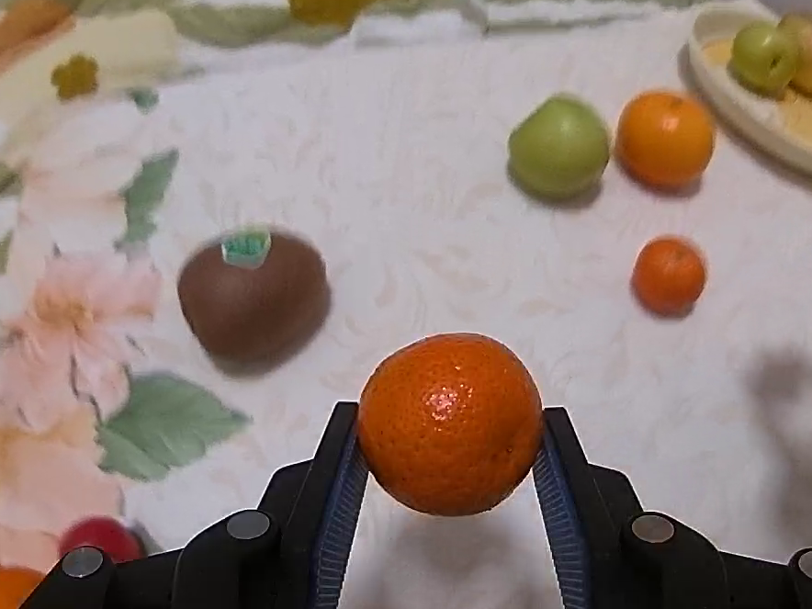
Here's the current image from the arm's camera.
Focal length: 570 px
between the green apple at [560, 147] and the dimpled orange mandarin, the smaller one irl is the dimpled orange mandarin.
Answer: to be horizontally centred in the photo, the kiwi moves right.
Moving the kiwi over to the dimpled orange mandarin requires a horizontal shift in the frame to the right.
If the robot picked up the green apple, it would carry it to the kiwi by moving it to the left in the frame.
the dimpled orange mandarin is the destination; in depth from the camera, the green apple goes closer
